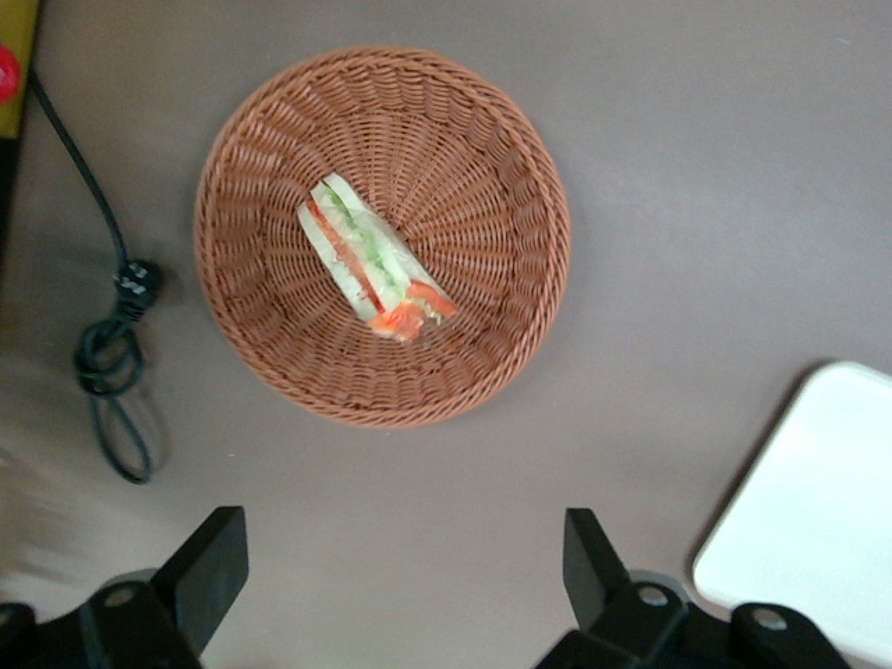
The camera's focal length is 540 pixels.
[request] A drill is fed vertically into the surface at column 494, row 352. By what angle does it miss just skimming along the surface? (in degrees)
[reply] 26 deg.
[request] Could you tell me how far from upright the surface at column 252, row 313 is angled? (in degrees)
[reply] 32 deg.
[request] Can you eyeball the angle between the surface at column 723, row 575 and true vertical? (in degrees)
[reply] 89 deg.
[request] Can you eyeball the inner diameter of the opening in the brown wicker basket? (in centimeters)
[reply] 27.3 cm.
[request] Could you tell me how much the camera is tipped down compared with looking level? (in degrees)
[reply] 75 deg.
